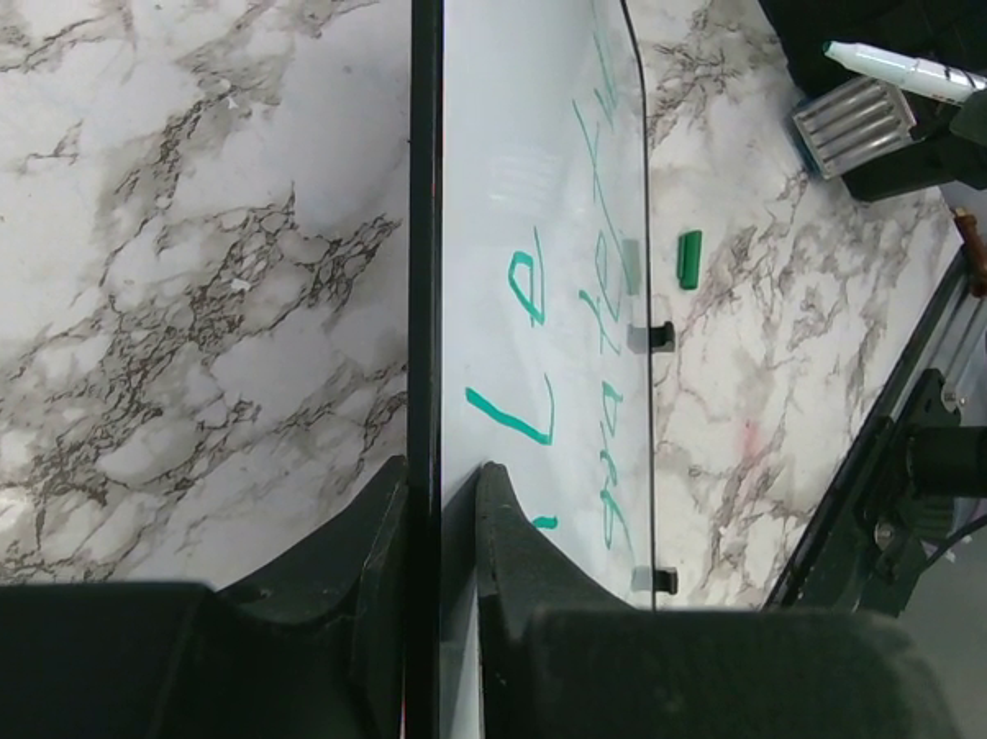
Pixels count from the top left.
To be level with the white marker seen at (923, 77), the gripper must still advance 0.145 meters.
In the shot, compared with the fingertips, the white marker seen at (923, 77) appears higher.
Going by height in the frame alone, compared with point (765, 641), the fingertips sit higher.
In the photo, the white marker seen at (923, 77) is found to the right of the gripper.
